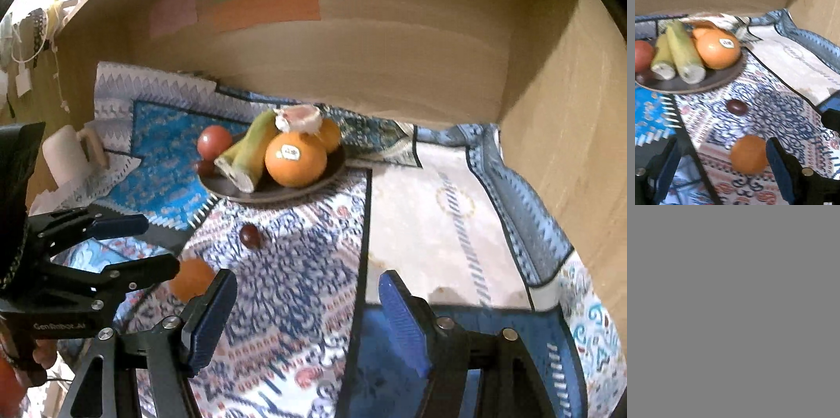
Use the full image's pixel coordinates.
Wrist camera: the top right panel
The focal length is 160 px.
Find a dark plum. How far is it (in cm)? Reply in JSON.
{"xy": [737, 107], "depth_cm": 18.9}
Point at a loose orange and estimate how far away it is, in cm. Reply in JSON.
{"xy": [748, 154], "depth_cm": 12.8}
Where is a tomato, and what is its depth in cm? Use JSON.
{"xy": [637, 55], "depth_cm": 19.3}
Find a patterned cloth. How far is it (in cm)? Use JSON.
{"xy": [776, 98], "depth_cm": 21.9}
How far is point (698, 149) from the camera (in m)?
0.16
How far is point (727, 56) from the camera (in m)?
0.22
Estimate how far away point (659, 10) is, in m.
0.31
